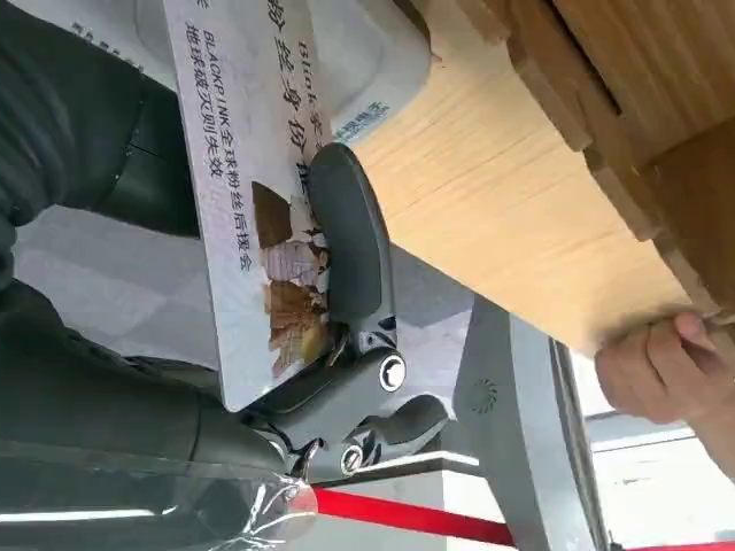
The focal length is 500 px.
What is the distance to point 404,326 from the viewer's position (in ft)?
7.343

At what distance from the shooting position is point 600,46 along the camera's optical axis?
12.0 centimetres

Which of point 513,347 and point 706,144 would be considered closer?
point 706,144

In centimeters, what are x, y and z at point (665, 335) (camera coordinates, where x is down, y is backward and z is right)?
(4.5, -36.9, 22.1)

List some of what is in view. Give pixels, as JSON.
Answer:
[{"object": "card", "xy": [257, 184]}]

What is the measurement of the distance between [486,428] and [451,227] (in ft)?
3.629

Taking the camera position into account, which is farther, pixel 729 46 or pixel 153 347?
pixel 153 347

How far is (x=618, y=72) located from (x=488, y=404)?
1.255 metres

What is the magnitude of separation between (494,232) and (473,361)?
1154 mm

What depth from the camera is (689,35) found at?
11.5 cm

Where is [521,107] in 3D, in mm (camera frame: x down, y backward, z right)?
(-70, -208, 64)

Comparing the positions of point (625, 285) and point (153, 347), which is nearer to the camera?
point (625, 285)

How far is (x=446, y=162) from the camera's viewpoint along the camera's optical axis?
23.4 centimetres

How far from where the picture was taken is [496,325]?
4.528ft

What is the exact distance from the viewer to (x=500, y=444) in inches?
48.12

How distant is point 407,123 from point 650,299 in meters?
0.245

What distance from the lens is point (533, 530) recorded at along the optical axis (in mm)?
1079

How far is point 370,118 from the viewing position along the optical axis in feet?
0.583
